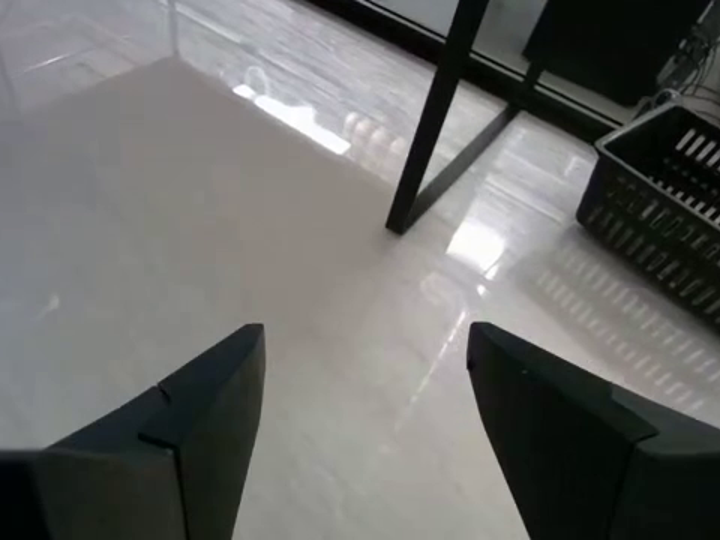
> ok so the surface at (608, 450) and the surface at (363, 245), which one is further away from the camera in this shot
surface at (363, 245)
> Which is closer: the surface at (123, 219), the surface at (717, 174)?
surface at (123, 219)
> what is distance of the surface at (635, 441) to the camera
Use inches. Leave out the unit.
2.5
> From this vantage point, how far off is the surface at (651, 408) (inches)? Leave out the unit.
2.8
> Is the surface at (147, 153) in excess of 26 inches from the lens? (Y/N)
N.
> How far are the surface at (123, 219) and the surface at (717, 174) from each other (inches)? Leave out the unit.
14.2
